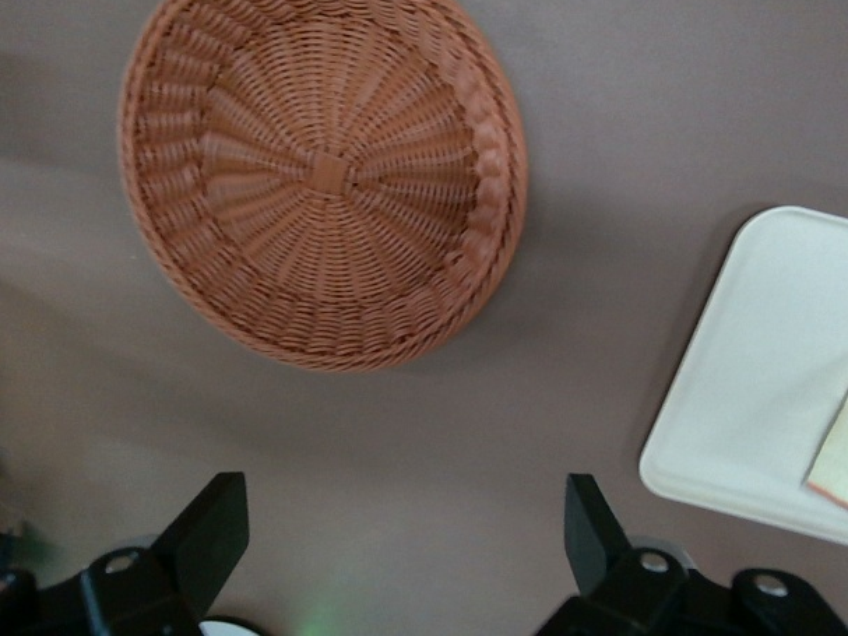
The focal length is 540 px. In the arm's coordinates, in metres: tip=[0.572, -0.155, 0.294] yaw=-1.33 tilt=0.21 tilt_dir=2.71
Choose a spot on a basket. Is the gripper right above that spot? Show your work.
Basket: at (324, 160)
Where the gripper would land: (475, 272)
Gap right in the picture ≈ -0.120 m
Gap up in the picture ≈ 0.076 m
Picture right, in the arm's axes = (cos(yaw), sin(yaw)) = (cos(-1.33), sin(-1.33)) = (0.238, -0.971)
Picture up, in the arm's axes = (-sin(yaw), cos(yaw)) = (0.971, 0.238)
Move = gap right × picture right + gap up × picture up = -0.120 × (0.238, -0.971) + 0.076 × (0.971, 0.238) = (0.045, 0.135) m
Goal = tip + move = (0.572, -0.155) + (0.045, 0.135) = (0.617, -0.020) m
Distance to move = √(0.045² + 0.135²) = 0.142 m
Lined up (within 0.02 m)? 0.142 ≥ 0.02, so no
